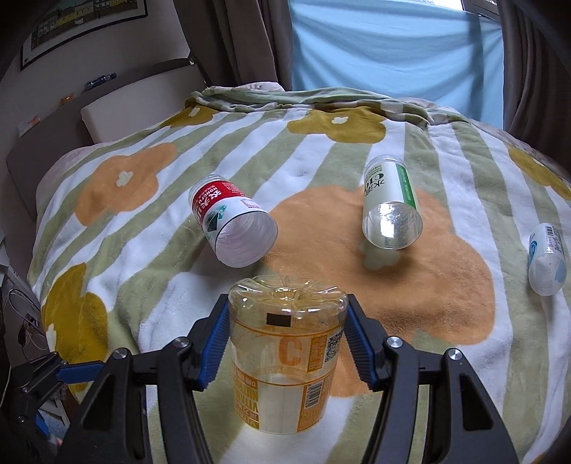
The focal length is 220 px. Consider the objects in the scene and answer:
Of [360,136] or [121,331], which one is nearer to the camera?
[121,331]

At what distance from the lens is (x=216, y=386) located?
0.137m

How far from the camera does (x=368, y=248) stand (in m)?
0.215

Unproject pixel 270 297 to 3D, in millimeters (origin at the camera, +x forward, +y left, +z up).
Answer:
(97, 6, -24)

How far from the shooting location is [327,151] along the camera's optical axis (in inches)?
14.81

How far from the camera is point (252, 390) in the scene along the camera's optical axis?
0.285ft

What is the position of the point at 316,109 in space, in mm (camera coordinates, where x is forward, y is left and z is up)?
(569, -95, 405)

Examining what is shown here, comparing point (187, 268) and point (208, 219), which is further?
point (187, 268)

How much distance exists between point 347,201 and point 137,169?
0.483 metres

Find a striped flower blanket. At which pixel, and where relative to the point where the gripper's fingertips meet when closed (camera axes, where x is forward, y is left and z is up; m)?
[321,150], offset (0.253, -0.068, 0.212)

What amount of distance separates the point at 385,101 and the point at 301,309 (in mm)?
621

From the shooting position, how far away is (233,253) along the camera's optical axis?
19.9cm

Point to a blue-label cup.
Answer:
[546, 259]

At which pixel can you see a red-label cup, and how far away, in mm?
(232, 225), 185 mm

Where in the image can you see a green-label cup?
(391, 211)

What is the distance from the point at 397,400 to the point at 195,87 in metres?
1.273

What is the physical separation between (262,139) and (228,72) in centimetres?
78.2

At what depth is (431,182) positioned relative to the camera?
27.8 cm

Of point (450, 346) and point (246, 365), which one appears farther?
point (450, 346)

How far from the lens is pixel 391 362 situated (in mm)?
66

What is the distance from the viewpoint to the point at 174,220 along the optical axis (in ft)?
0.988
